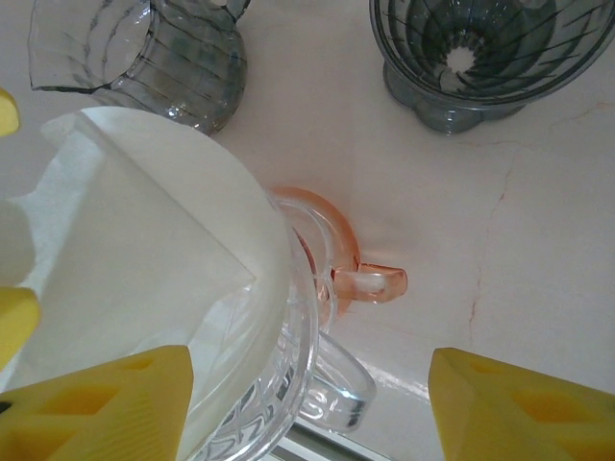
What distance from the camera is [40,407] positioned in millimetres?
63

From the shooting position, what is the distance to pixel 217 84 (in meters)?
0.239

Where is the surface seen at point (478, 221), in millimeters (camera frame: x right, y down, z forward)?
(111, -6, 243)

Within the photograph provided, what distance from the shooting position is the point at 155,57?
0.194 m

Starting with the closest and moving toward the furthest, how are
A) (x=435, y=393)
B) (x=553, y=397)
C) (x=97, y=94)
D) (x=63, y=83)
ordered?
(x=553, y=397) → (x=435, y=393) → (x=97, y=94) → (x=63, y=83)

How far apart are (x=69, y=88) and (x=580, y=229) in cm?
30.6

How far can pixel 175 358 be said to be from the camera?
8.4cm

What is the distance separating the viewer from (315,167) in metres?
0.267

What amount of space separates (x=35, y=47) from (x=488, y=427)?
0.266 metres

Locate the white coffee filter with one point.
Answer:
[145,231]

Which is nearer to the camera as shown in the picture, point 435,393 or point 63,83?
point 435,393

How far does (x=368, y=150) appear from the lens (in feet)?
0.845

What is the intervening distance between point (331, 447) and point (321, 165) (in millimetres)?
203

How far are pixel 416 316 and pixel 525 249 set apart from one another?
0.265 ft

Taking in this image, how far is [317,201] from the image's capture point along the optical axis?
0.265 meters

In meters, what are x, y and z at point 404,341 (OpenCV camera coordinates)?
(0.067, 0.076, 0.257)

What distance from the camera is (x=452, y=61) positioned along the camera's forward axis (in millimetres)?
243

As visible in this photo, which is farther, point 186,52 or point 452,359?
point 186,52
